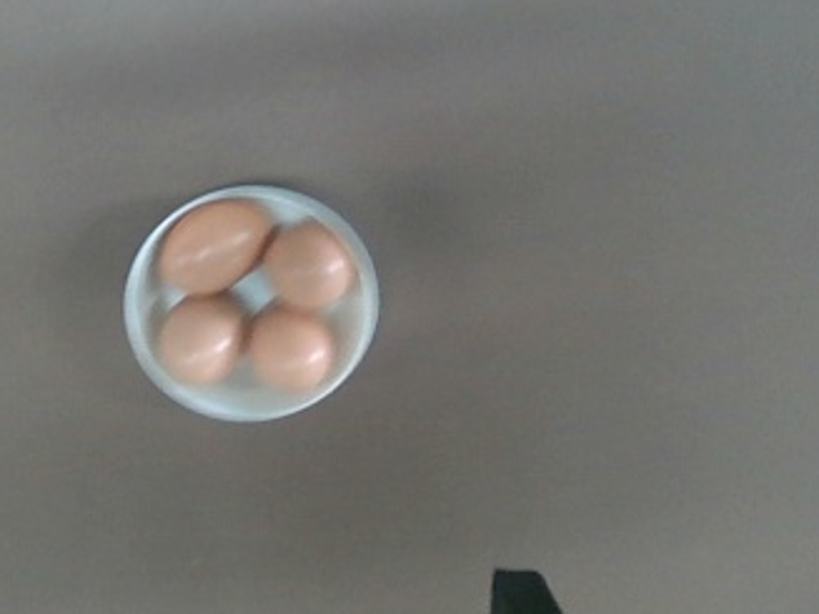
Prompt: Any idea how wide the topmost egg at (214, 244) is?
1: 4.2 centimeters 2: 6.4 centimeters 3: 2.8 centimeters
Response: 1

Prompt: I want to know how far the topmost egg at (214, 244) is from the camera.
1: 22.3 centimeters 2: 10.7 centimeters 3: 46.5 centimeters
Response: 3

